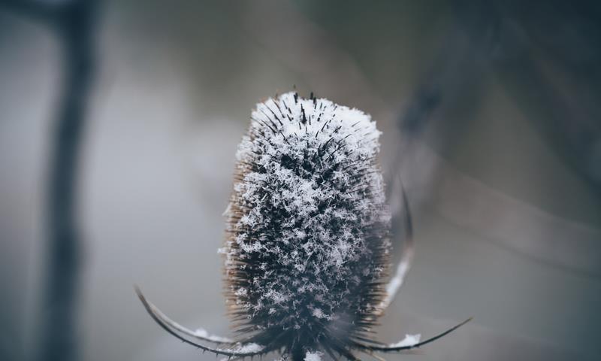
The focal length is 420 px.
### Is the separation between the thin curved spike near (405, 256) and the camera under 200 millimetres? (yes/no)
Yes

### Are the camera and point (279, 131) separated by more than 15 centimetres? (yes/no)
No

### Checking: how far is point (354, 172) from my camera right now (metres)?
0.100 metres

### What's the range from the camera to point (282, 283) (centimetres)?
9.9 centimetres

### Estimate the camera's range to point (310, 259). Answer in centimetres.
9.8 centimetres

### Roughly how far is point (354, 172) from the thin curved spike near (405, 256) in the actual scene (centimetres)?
3.5 centimetres

